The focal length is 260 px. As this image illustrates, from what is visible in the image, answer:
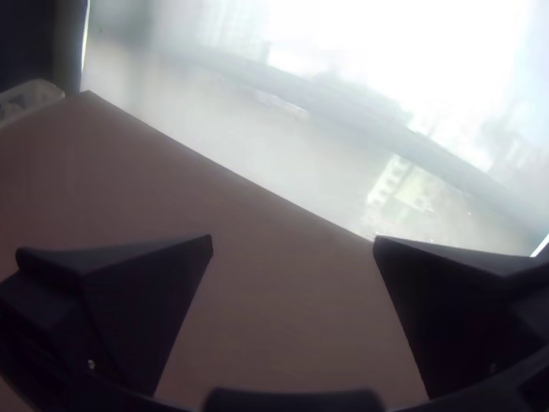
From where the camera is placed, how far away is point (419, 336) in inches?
2.73

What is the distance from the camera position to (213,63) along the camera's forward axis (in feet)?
2.010

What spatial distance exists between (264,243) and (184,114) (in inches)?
20.42

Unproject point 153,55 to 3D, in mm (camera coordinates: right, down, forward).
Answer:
(-397, -461, 667)

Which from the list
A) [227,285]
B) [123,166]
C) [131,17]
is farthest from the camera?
[131,17]

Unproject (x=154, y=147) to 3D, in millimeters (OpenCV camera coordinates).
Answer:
(-285, -130, 561)

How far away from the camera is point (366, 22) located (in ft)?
1.386

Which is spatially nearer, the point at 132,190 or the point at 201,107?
the point at 132,190

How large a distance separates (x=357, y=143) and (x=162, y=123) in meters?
0.628

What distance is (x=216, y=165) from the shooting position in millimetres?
580

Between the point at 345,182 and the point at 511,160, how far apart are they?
1.414 feet

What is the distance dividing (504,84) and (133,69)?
1.086m

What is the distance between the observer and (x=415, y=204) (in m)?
0.585

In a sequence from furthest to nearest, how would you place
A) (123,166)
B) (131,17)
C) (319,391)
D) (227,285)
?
1. (131,17)
2. (123,166)
3. (227,285)
4. (319,391)

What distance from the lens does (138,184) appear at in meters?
0.465

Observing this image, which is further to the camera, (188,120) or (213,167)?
(188,120)

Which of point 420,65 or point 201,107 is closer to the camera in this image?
point 420,65

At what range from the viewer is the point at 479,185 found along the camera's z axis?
483 mm

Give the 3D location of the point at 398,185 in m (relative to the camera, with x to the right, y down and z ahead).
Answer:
(0.298, -0.046, 0.582)

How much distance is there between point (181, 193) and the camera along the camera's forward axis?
48.3 cm

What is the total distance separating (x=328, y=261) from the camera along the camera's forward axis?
45.7 centimetres

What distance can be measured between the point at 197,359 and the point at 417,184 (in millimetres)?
574

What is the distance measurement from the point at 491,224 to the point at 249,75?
74.3 centimetres
